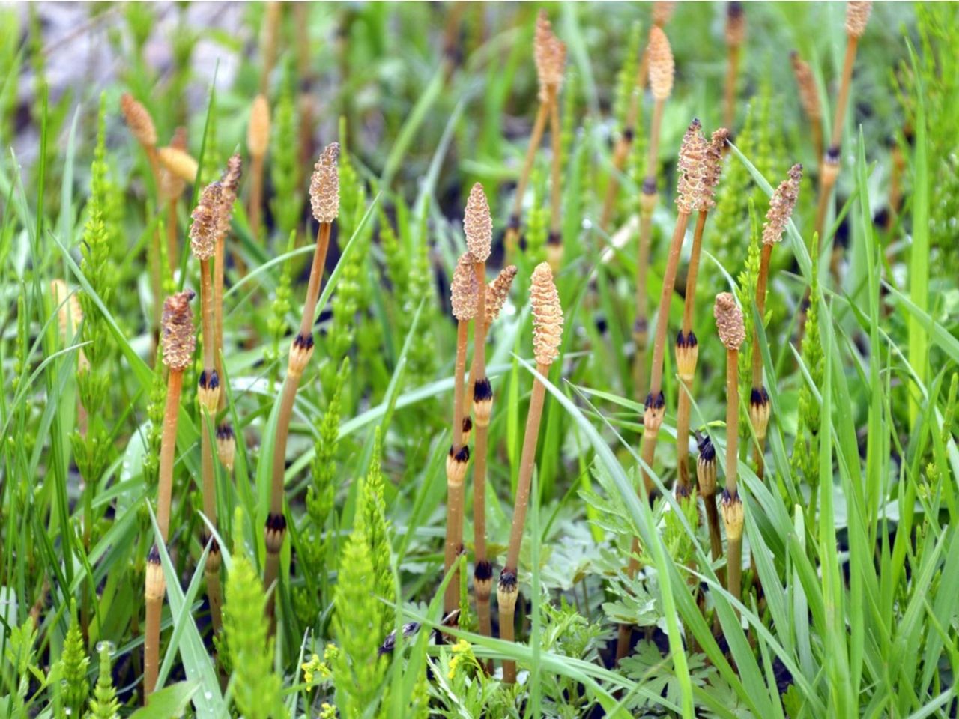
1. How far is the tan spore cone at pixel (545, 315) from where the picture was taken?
47.5 centimeters
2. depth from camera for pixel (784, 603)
50.5 centimeters
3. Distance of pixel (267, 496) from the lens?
54.2 centimeters
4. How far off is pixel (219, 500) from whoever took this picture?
53.7 centimeters
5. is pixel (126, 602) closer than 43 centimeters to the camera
No
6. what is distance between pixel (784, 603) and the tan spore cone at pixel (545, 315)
11.5 centimeters
